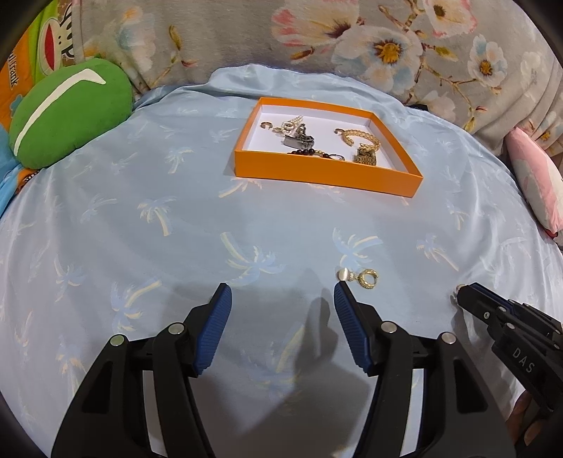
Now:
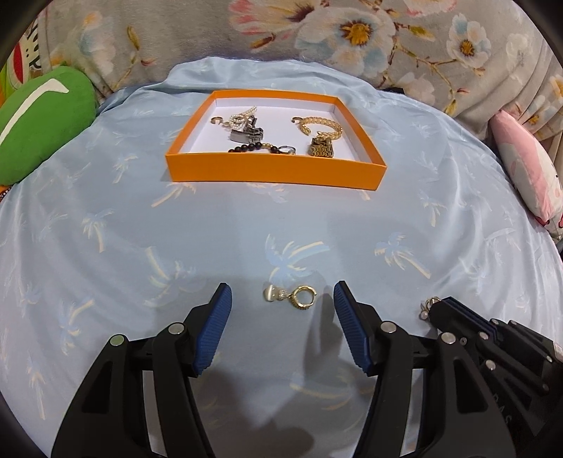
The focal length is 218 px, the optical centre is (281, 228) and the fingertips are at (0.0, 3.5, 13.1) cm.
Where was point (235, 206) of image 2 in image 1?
[301, 203]
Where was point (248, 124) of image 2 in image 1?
[300, 132]
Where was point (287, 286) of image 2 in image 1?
[355, 269]
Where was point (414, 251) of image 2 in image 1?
[445, 249]
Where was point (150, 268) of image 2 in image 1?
[227, 252]
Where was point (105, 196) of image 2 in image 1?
[162, 184]
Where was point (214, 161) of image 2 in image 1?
[279, 161]
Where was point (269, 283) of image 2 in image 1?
[341, 267]
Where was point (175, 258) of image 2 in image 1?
[252, 244]
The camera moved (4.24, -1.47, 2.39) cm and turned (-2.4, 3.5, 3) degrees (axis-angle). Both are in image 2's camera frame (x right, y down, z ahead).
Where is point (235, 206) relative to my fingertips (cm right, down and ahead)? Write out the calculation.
Match in image 1: (301, 203)
Lens distortion: small
Corrected for the turn = (301, 203) rotated by (2.4, -3.5, -3) degrees = (286, 193)
Parallax in x = 286 − 235 = 51 px
Pixels from centre = 286 − 281 = 5 px
Depth = (focal length × move right − pixels from centre × move ahead) ÷ parallax = (218 × 4.24 − 5 × 2.39) ÷ 51 = (924.32 − 11.95) ÷ 51 = 912.37 ÷ 51 = 17.9 cm
Right of the camera = (x − centre x) × depth ÷ focal length = (235 − 281) × 17.9 ÷ 218 = -3.8 cm
Down from the camera = (y − centre y) × depth ÷ focal length = (206 − 228) × 17.9 ÷ 218 = -1.8 cm
From the fingertips = (right, down, depth) − fingertips = (-3.8, -1.8, 17.9) − (0.0, 3.5, 13.1) = (-3.8, -5.3, 4.8) cm
Between the fingers? no
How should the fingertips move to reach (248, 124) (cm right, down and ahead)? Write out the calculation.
Match in image 1: (300, 132)
Lens distortion: too large to triangulate
Depth by eye ≈ 24.2 cm
Right of the camera ≈ -4.0 cm
Down from the camera ≈ -12.7 cm
From the fingertips = (right, down, depth) − fingertips = (-4.0, -12.7, 24.2) − (0.0, 3.5, 13.1) = (-4.0, -16.2, 11.1) cm
Between the fingers? no
